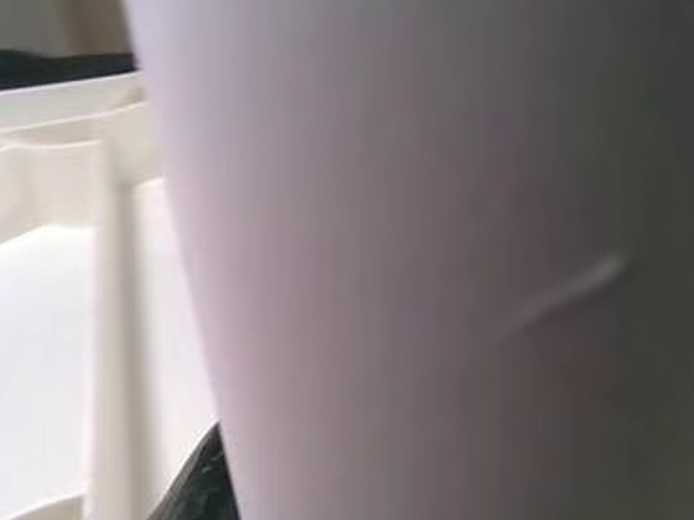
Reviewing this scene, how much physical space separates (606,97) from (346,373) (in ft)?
0.081

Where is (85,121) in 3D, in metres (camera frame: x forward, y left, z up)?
(0.311, 0.102, 0.054)

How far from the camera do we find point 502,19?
4.2 centimetres

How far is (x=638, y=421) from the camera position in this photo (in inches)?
1.96

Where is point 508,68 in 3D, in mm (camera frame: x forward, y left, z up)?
(43, -9, 11)

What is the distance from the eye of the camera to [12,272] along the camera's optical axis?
0.893 ft

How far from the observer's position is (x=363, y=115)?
46 millimetres

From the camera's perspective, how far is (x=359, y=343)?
0.052 metres

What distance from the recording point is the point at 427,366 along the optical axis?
51 mm

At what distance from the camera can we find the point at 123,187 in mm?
294

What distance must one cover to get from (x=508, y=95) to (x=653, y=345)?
0.062 ft

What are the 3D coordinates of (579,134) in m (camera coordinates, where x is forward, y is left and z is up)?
(0.043, -0.013, 0.007)

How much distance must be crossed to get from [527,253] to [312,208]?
14 mm

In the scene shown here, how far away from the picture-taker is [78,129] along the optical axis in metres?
0.311

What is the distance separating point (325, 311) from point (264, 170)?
10mm

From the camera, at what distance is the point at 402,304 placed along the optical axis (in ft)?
0.162

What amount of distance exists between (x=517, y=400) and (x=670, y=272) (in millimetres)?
13
